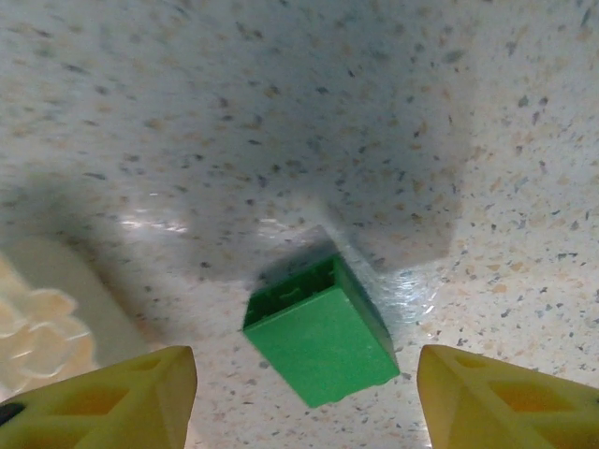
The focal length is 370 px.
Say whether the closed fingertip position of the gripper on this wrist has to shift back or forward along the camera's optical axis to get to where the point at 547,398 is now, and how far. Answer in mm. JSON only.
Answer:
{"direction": "back", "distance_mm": 26}

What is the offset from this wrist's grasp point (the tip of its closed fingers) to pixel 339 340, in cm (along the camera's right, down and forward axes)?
(0.9, -0.3, 1.0)

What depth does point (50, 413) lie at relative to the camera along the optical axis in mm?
61

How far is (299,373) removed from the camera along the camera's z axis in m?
0.11

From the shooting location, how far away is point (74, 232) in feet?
0.35

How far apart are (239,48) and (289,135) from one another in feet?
0.07

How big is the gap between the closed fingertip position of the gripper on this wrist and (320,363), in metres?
0.01

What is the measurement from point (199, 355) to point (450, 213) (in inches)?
3.72

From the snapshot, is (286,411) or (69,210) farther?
(286,411)

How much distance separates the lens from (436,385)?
3.23 inches

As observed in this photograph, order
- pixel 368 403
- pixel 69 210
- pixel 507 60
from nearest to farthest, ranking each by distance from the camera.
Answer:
pixel 507 60
pixel 69 210
pixel 368 403

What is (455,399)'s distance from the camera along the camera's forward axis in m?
0.07

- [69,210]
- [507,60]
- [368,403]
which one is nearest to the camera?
[507,60]

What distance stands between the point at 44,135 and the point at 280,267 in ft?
0.23

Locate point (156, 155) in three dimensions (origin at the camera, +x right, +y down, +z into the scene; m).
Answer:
(-0.037, -0.019, 0.095)

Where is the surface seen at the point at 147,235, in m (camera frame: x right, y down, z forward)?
(-0.044, 0.002, 0.106)

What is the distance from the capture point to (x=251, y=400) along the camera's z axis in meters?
0.14

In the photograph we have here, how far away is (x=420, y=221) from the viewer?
0.10m

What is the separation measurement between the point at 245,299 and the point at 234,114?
5.7 cm

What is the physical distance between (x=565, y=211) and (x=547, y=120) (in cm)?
2.7

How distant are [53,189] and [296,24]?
0.255 ft

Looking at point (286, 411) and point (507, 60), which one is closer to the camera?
point (507, 60)

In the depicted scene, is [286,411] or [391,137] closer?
[391,137]

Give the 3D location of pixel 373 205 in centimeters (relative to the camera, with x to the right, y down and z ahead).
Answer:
(2.0, -0.6, 10.0)

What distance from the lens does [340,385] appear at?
0.366ft

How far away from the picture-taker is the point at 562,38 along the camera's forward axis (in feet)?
0.26

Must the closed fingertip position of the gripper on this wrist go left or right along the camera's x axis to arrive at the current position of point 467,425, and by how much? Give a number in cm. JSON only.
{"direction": "right", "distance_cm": 3.0}
